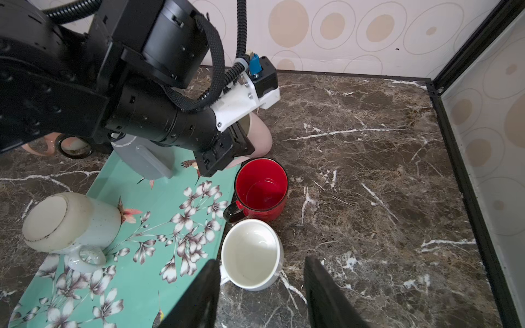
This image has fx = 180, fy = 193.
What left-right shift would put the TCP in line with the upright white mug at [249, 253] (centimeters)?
Left: 1.8 centimeters
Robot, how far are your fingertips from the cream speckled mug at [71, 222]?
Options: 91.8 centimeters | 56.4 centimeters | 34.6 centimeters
34.6 centimeters
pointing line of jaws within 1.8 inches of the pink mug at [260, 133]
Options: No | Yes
Yes
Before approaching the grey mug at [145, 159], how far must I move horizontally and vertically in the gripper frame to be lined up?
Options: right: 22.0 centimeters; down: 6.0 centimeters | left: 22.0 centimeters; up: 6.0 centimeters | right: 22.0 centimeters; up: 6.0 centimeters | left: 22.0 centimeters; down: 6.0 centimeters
left: 22.0 centimeters; down: 6.0 centimeters
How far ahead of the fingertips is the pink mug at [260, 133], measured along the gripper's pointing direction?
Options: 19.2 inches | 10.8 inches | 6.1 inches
10.8 inches
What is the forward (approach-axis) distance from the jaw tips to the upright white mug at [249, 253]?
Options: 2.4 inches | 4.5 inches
4.5 inches
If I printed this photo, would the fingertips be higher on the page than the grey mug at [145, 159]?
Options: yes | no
no
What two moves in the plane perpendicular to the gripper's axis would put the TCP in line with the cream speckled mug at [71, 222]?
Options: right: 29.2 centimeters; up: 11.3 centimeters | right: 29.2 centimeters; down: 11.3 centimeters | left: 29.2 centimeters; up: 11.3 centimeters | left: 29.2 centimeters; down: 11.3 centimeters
left: 29.2 centimeters; down: 11.3 centimeters
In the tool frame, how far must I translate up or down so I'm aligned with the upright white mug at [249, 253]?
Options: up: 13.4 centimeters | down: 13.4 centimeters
down: 13.4 centimeters
